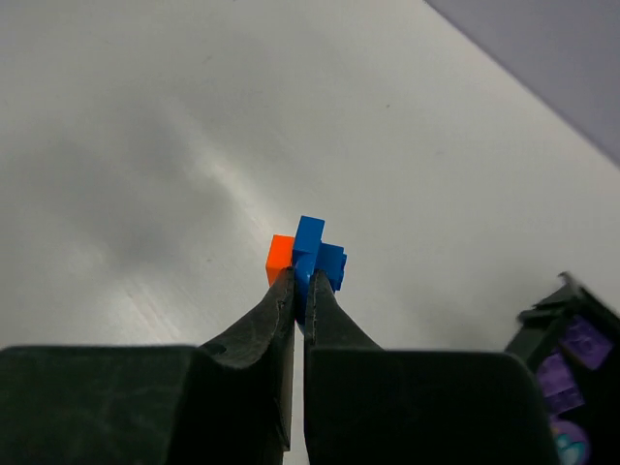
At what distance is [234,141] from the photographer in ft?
1.420

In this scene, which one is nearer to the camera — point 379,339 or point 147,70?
point 379,339

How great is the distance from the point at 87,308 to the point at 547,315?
0.439 meters

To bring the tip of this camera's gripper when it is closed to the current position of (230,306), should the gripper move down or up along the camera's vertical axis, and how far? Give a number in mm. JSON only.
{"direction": "down", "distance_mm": 58}

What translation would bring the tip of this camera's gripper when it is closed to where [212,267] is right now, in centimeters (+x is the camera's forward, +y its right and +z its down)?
(24.4, -10.3, 2.0)

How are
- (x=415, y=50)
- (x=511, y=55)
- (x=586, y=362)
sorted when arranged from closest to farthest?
(x=586, y=362) < (x=511, y=55) < (x=415, y=50)

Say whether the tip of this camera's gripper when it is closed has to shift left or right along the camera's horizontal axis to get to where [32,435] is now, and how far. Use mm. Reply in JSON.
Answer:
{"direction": "left", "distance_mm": 17}

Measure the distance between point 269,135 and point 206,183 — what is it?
0.091m

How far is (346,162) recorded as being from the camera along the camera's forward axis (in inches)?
17.10

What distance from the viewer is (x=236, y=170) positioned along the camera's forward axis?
1.388ft

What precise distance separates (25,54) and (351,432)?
23.12 inches

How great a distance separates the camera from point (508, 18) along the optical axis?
0.413 m

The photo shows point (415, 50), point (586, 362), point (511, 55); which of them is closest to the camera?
point (586, 362)

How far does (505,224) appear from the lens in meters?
0.426

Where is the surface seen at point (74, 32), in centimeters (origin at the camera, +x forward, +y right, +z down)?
(45.9, -29.7, -24.1)

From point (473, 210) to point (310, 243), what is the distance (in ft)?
1.112

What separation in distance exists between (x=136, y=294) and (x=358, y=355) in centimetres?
39.8

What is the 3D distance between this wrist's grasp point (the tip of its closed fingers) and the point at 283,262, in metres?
0.010

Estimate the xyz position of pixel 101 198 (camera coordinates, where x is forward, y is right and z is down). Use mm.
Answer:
(405, -232, -35)

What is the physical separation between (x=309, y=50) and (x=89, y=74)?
263 millimetres

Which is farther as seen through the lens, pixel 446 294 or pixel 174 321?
pixel 446 294

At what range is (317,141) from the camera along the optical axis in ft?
1.440

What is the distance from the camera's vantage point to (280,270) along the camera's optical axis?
139mm

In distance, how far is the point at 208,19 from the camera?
1.561 ft

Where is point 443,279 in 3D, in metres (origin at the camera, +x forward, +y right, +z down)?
(0.405, 0.134, 0.052)

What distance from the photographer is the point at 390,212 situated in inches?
16.58

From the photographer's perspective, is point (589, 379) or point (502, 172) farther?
point (502, 172)
